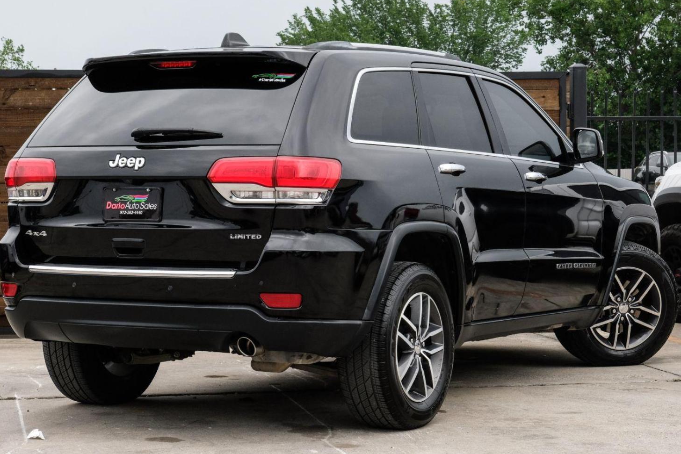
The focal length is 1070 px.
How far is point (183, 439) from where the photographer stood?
4832mm

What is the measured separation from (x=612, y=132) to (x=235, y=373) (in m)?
32.4

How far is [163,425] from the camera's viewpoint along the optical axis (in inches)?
204

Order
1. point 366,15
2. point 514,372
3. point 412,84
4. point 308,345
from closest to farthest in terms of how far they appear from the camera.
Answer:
point 308,345 → point 412,84 → point 514,372 → point 366,15

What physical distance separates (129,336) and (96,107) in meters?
1.13

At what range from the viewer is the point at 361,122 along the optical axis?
16.1ft

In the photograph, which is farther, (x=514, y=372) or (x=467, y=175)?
(x=514, y=372)

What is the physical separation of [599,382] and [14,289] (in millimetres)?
3509

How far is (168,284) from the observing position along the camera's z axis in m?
4.56

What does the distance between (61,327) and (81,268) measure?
31 cm

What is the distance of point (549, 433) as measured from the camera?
496cm

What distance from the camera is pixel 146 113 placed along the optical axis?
486 cm

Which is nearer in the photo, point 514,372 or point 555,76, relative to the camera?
point 514,372

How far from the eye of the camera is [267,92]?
473cm

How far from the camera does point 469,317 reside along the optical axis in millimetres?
5495

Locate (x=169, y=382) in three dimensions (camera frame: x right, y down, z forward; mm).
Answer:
(-1058, 961, 6564)

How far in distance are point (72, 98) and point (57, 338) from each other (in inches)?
46.5

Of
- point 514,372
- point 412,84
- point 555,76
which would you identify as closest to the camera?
point 412,84

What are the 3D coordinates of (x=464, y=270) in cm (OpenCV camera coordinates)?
(62, 22, 534)

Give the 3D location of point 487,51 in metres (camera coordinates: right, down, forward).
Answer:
(8.04, -9.61, 58.31)

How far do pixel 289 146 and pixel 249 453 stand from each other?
4.33ft

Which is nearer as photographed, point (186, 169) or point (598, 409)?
point (186, 169)

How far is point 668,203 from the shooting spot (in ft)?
32.8
